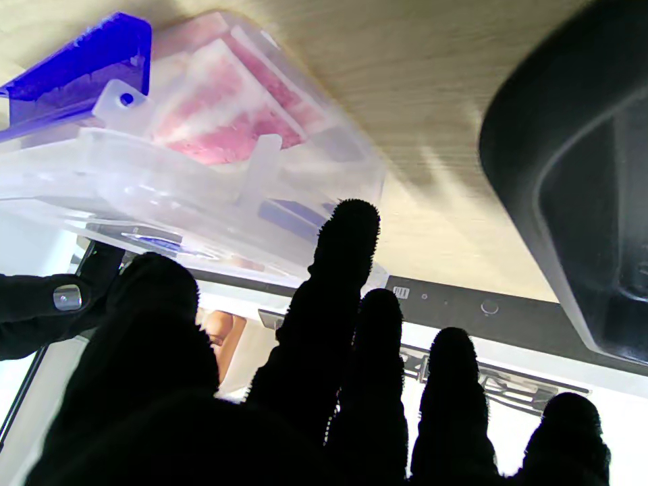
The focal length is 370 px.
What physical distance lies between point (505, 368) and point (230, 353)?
0.449 metres

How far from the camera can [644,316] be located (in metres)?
0.306

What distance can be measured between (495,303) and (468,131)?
41.1 centimetres

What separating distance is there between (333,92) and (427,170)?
0.238 ft

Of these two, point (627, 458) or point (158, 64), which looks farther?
point (627, 458)

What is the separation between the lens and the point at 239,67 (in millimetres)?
136

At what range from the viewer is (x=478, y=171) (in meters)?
0.188

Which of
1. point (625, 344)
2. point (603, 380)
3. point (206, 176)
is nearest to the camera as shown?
point (206, 176)

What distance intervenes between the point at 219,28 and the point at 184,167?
0.188ft

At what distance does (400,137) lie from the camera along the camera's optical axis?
17.8 cm

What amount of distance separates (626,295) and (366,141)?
286 millimetres

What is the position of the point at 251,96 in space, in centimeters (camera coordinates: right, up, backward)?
(-2.8, 5.6, -14.3)

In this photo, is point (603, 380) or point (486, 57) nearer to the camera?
point (486, 57)

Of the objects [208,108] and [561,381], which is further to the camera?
[561,381]

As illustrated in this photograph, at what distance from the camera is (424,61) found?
128 millimetres

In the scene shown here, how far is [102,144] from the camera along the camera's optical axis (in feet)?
0.321

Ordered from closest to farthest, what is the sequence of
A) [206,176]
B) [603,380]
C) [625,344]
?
1. [206,176]
2. [625,344]
3. [603,380]

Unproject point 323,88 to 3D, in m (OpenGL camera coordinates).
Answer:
(0.000, 0.066, -0.158)

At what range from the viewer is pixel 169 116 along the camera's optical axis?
4.83 inches

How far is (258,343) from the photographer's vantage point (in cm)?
64.6

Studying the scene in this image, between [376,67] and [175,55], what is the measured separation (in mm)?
71

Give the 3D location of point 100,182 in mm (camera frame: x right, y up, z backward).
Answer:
(-60, 16, -100)

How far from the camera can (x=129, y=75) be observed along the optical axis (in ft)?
0.414
